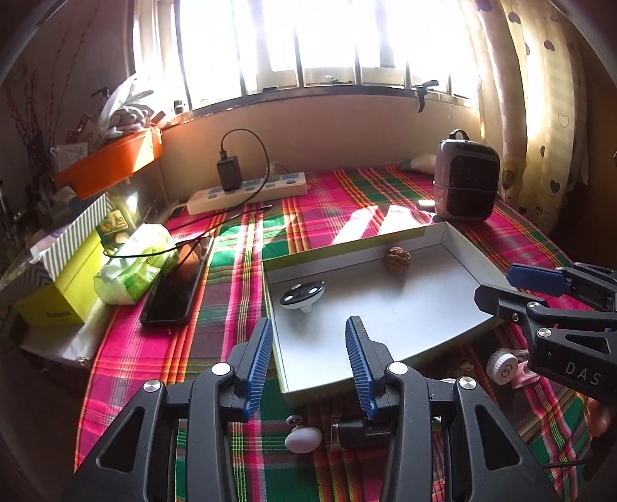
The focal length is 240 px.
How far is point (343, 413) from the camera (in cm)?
15.3
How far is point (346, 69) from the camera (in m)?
0.448
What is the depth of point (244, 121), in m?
0.478
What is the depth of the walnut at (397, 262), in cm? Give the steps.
True size ≈ 2.8 cm
Edges: (397, 246), (397, 272)
Apparent size = 272 - 246 = 26 px
Distance from the camera = focal length × true size / apparent size = 240 × 2.8 / 26 = 25.8 cm
